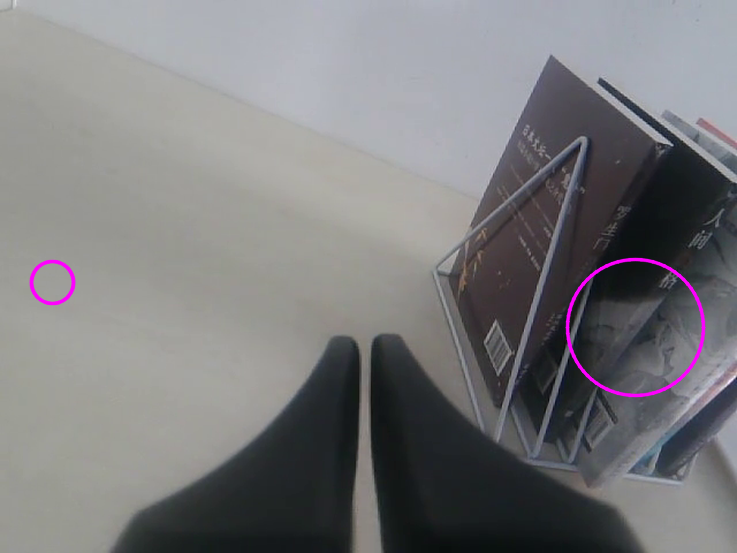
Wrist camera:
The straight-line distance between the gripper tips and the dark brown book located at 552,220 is 290 millimeters.
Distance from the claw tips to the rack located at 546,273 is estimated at 276 millimeters.
